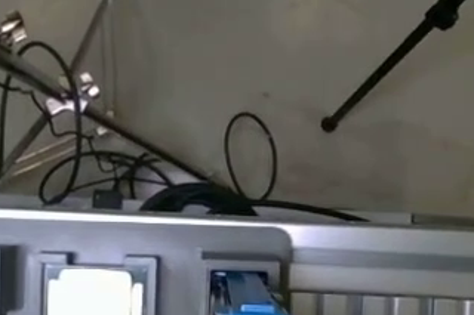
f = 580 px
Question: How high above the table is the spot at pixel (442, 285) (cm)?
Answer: 0.0 centimetres

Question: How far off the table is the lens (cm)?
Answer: 32.2 centimetres

